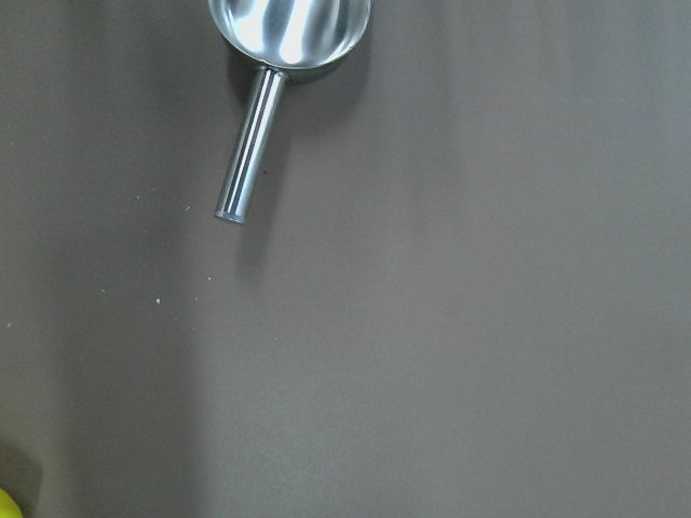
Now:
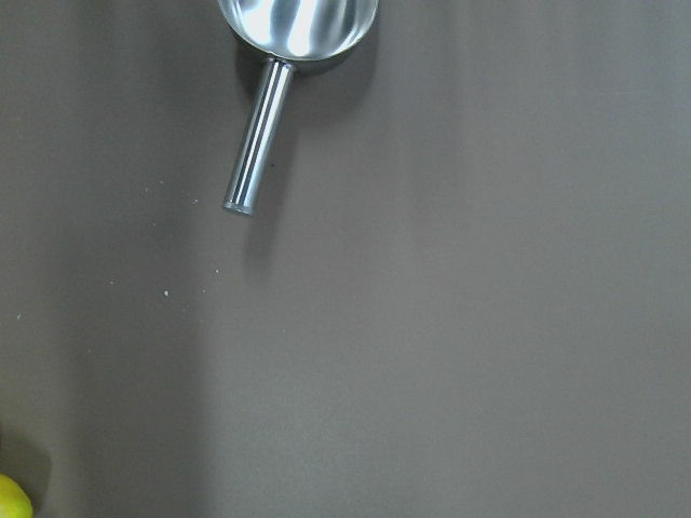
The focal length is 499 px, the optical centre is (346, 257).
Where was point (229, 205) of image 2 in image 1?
[221, 214]
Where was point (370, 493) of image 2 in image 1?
[363, 500]
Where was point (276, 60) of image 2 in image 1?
[268, 69]
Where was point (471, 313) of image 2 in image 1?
[463, 320]
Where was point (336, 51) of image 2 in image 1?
[328, 59]
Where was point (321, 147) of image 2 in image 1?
[313, 154]
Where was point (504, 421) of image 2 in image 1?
[496, 427]
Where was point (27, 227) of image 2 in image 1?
[17, 234]
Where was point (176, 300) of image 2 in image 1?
[168, 308]
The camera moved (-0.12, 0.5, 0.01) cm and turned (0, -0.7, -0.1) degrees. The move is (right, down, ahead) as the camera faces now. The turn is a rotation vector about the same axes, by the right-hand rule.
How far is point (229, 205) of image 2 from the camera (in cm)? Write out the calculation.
In image 1: (221, 214)
Lens distortion: small
Corrected for the turn = (221, 214) rotated by (0, 0.7, 0.1) degrees = (228, 214)
Disparity in y = 214 - 205 = 9 px, too small to triangulate
Estimated depth ≈ 28.3 cm
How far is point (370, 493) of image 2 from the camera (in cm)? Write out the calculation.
In image 1: (363, 500)
Lens distortion: small
Corrected for the turn = (363, 500) rotated by (0, 0.7, 0.1) degrees = (369, 500)
Disparity in y = 500 - 493 = 7 px, too small to triangulate
Estimated depth ≈ 35.0 cm
